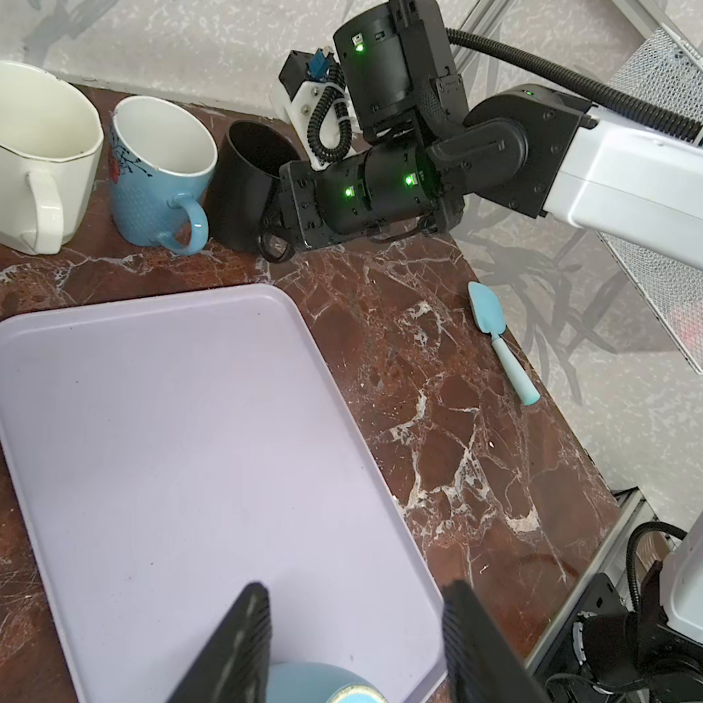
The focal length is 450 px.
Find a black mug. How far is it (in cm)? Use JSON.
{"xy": [233, 227], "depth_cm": 46.7}
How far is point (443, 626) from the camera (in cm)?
9.2
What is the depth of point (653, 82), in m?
0.576
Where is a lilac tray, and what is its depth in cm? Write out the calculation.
Location: (193, 471)
Opposite edges: (40, 571), (377, 469)
Size in the image = √((377 − 40)² + (571 − 469)²) = 352 px
Physical size ≈ 27.5 cm
Depth = focal length × physical size / size in the image = 450 × 27.5 / 352 = 35.2 cm
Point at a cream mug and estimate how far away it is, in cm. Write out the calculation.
Location: (29, 130)
Opposite edges: (20, 63), (43, 253)
Size in the image = √((43 − 20)² + (253 − 63)²) = 191 px
Physical size ≈ 12.8 cm
Depth = focal length × physical size / size in the image = 450 × 12.8 / 191 = 30.2 cm
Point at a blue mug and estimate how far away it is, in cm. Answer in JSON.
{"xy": [162, 127], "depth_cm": 39.5}
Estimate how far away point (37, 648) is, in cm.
26.3
